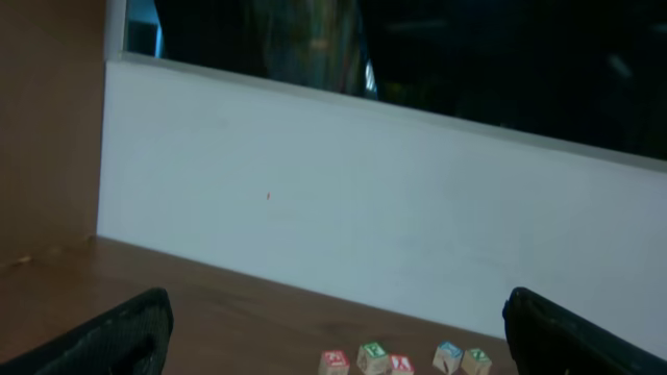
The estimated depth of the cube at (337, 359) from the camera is 44.7 cm.
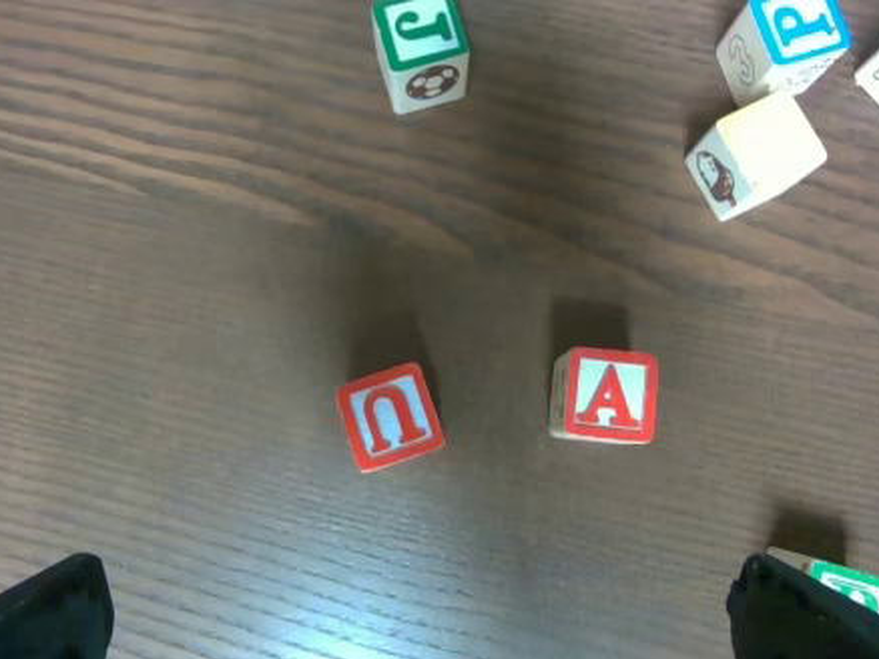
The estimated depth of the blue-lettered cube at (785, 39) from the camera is 23.2 cm.
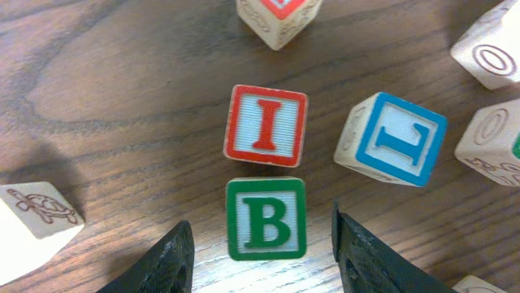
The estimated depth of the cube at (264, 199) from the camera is 10.0 cm.
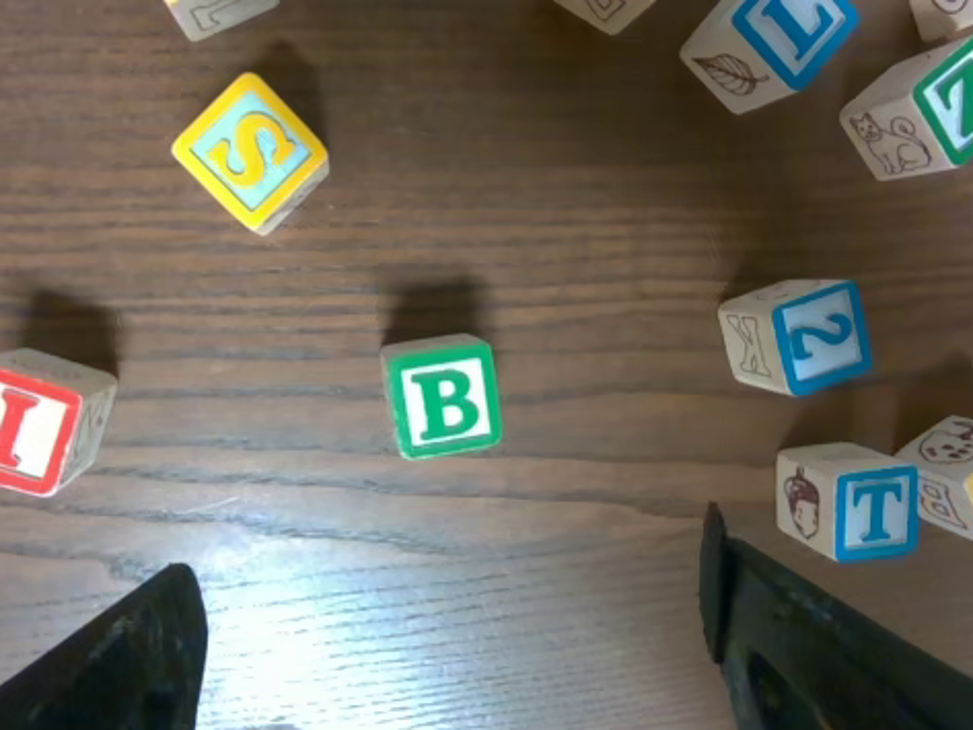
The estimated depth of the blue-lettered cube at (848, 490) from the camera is 21.2 cm.
